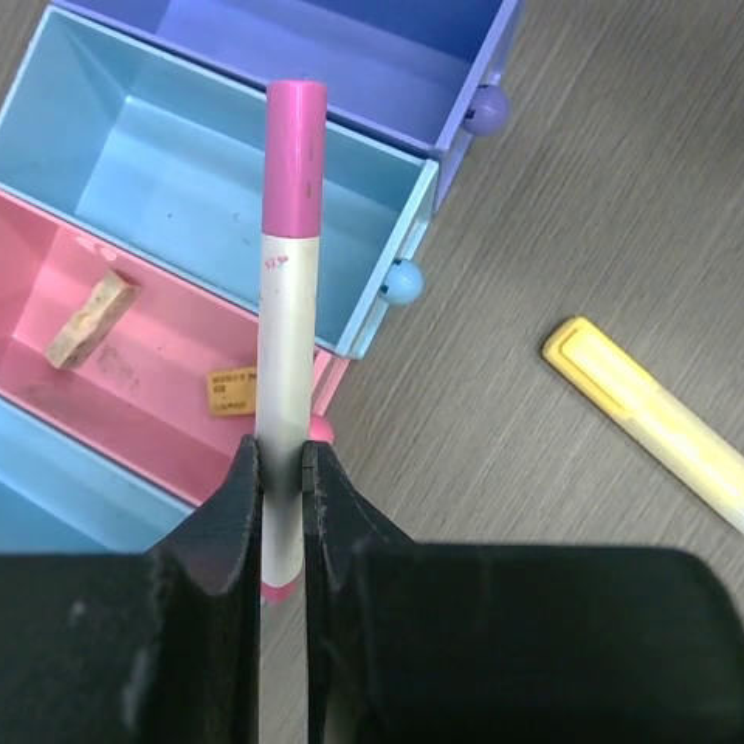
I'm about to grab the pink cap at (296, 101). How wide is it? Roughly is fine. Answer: Just about 1 cm.
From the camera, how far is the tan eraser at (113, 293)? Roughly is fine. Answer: I'd say 28 cm.
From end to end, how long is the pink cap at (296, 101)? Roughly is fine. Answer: It's about 3 cm long.
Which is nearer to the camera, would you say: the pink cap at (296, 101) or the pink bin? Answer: The pink cap is the nearer one.
